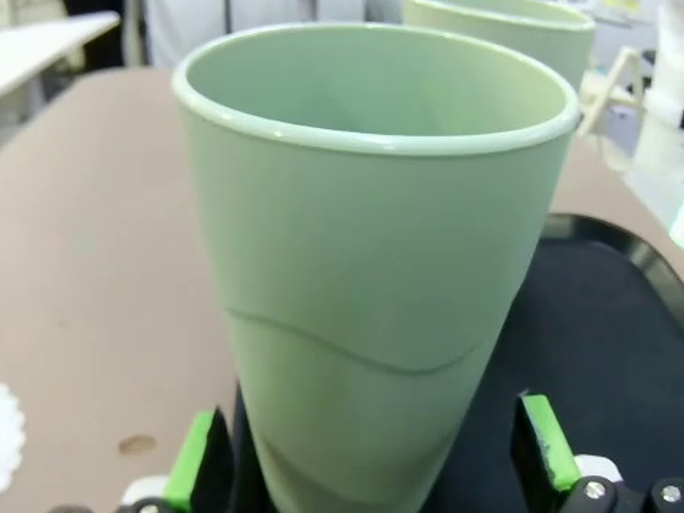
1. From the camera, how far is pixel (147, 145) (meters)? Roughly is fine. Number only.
0.45
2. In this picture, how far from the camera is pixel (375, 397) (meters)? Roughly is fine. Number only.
0.11
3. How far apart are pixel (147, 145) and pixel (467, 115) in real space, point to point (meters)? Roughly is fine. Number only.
0.39
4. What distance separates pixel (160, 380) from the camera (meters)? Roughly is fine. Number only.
0.24
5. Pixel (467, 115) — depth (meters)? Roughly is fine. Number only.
0.14
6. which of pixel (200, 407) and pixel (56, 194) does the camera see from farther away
pixel (56, 194)
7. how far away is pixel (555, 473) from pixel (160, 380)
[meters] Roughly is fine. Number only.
0.19
